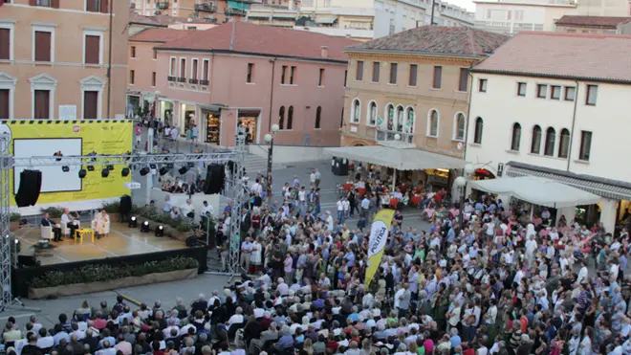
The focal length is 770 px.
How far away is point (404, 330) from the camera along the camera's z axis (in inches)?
671

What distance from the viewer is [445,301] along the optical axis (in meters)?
20.3

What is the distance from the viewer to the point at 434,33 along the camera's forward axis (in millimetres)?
43844

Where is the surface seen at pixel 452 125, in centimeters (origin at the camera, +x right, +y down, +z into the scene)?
(725, -273, 4044)

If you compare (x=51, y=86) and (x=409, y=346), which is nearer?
(x=409, y=346)

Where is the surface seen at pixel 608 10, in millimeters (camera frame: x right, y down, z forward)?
(28149, -16072, 73500)

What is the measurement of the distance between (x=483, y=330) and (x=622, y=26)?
37460 mm

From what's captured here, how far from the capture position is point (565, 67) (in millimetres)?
35219

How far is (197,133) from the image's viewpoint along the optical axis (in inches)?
2045

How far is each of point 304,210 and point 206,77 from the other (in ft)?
68.1

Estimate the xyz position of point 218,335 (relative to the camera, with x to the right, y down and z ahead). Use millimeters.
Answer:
(-2225, 3618, 17547)

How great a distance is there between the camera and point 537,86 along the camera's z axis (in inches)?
1420

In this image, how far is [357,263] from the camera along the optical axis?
23234 mm

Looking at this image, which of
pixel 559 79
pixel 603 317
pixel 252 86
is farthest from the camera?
pixel 252 86

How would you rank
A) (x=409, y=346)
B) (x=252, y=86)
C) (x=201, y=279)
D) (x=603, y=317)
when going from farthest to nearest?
(x=252, y=86) → (x=201, y=279) → (x=603, y=317) → (x=409, y=346)

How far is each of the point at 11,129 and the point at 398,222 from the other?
15.1m

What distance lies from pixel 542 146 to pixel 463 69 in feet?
21.9

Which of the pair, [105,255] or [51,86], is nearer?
[105,255]

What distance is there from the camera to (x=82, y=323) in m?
16.9

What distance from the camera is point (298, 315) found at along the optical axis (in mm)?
18469

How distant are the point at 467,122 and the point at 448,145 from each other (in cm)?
175

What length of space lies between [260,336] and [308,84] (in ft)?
129

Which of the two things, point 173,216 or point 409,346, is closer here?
point 409,346
